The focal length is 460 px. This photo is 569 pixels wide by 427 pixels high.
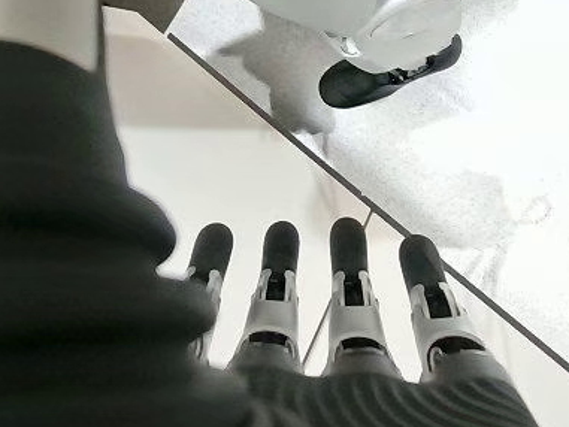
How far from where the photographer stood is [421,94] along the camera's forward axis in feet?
1.901

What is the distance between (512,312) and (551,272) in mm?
73

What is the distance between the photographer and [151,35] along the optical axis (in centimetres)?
50.8

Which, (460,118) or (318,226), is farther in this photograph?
(460,118)

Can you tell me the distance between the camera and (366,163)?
0.620 meters

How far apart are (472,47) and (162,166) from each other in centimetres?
42.5

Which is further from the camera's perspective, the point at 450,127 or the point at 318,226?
the point at 450,127

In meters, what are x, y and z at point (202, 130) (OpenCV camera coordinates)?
(-0.073, -0.075, 0.413)

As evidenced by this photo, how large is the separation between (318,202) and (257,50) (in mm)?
263

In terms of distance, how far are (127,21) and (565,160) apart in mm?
541

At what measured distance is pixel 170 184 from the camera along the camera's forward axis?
321 mm

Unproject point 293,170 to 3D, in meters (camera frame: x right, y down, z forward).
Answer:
(0.010, -0.044, 0.476)

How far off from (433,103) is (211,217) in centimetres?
38.2

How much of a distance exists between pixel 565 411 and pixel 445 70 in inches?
14.83

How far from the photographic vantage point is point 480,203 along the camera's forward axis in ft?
1.991

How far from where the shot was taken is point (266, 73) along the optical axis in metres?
0.609

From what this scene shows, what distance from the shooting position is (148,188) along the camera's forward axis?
30.4 centimetres

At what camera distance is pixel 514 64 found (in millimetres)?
547

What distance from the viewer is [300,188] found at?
451 mm

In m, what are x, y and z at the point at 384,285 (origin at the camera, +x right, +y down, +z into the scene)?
(0.090, 0.063, 0.429)
